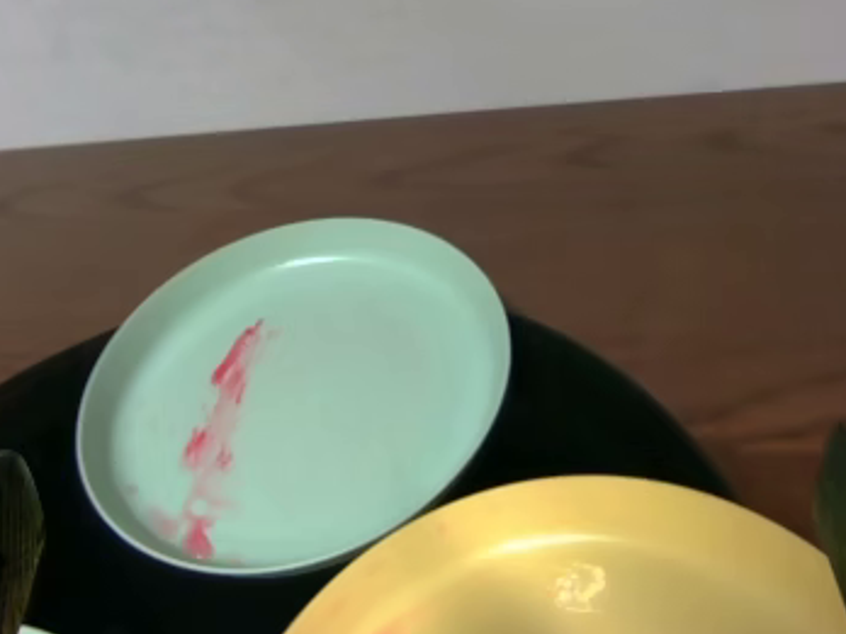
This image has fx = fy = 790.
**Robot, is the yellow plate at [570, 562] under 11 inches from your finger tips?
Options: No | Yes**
Yes

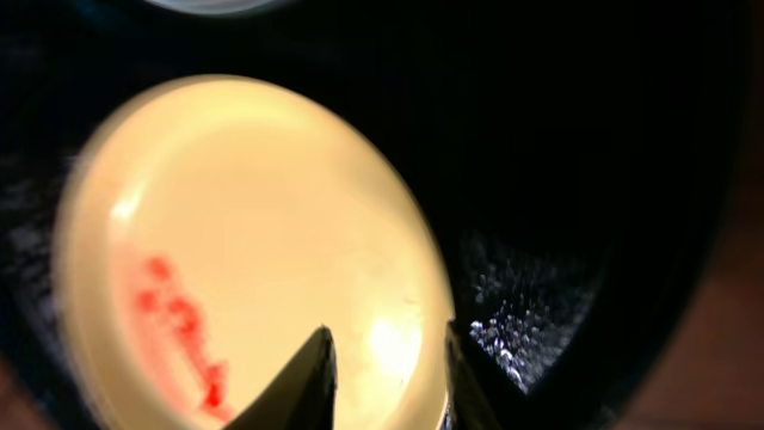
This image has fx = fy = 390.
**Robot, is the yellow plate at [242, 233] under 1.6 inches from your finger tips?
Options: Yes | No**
No

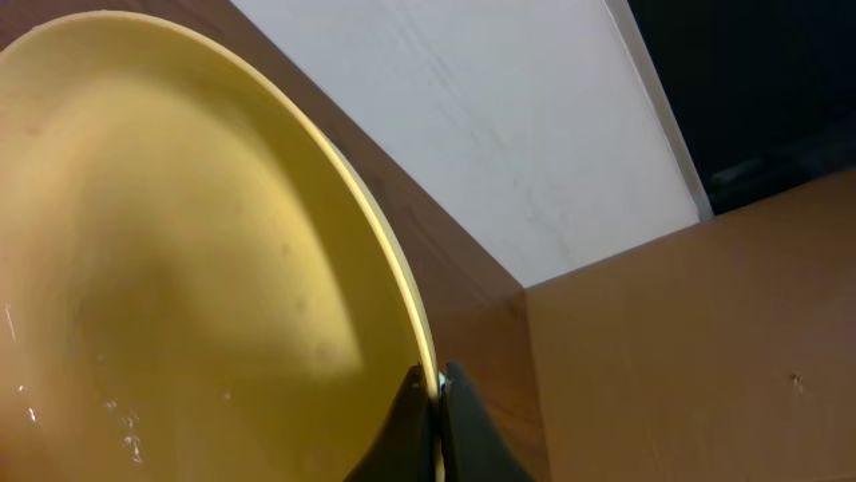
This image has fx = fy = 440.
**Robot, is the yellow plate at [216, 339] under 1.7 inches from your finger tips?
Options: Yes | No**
No

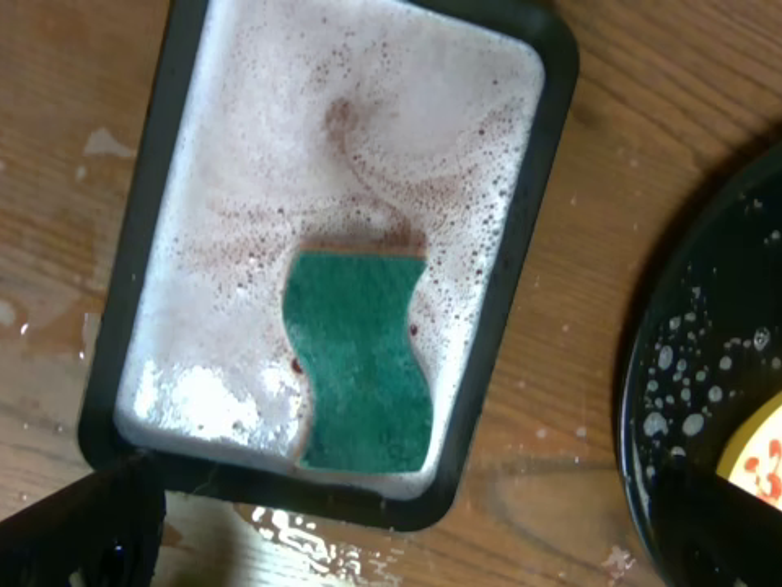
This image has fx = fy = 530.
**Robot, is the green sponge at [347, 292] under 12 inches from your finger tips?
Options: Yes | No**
Yes

